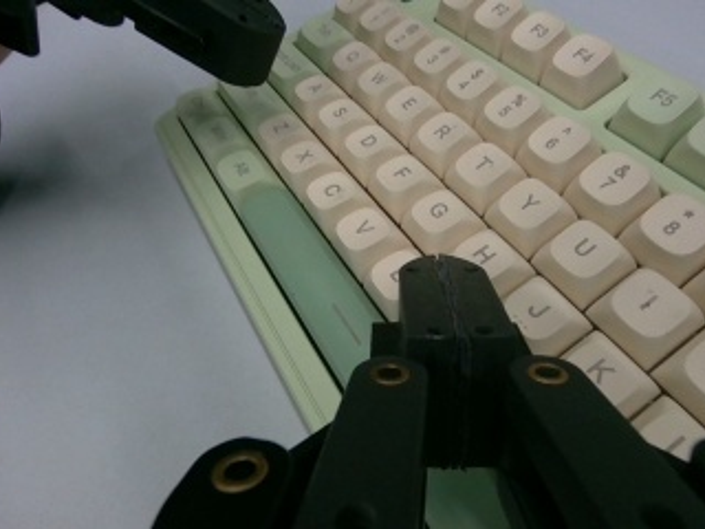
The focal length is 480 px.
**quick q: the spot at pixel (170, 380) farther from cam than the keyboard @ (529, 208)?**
Yes.

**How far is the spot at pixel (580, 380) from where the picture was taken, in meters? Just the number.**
0.063

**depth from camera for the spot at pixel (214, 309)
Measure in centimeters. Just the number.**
16.7

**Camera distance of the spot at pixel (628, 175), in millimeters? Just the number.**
113

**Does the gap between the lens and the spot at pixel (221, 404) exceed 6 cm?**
Yes.

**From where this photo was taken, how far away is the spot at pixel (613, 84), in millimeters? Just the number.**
136

